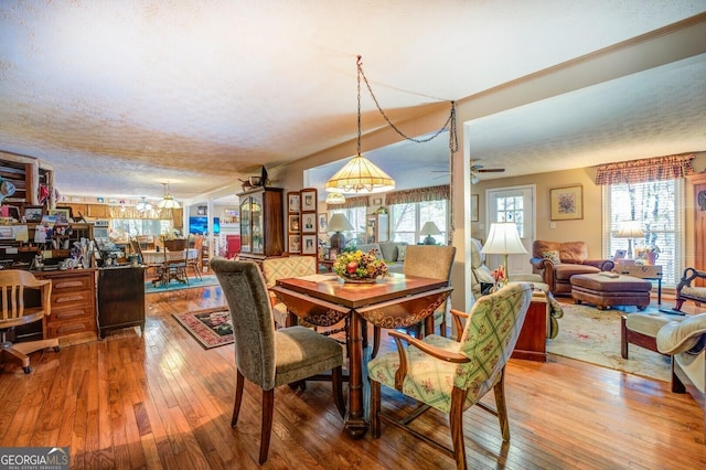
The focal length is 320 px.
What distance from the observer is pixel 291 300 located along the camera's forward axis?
2.26 m

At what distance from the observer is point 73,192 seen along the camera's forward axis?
912 cm

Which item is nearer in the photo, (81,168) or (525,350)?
(525,350)

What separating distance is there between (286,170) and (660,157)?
618 cm

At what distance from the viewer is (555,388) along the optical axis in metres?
2.31

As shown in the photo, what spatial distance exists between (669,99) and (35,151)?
7486 mm

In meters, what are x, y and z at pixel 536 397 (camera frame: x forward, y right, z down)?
(2.19, 1.25, 1.11)

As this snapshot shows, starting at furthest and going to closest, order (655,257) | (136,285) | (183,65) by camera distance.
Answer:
(655,257) > (136,285) > (183,65)

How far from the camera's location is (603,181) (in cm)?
574

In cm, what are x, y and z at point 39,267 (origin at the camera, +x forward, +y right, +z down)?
(321, -313, 33)

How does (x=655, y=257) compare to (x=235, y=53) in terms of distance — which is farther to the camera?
(x=655, y=257)

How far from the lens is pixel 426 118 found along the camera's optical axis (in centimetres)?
326

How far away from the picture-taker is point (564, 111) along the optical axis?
10.6 feet

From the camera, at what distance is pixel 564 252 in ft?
19.6

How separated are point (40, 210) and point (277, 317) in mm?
2866

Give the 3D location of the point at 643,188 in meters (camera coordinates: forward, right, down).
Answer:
(5.46, 4.94, -0.80)

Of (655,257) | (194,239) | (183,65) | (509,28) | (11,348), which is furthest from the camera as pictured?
(194,239)

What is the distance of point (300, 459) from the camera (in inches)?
63.9

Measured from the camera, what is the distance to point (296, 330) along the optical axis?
2174 millimetres

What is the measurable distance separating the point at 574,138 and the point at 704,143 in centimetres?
206

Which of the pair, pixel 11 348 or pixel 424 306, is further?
pixel 11 348

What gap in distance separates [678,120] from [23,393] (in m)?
6.47

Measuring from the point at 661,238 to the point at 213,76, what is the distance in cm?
701
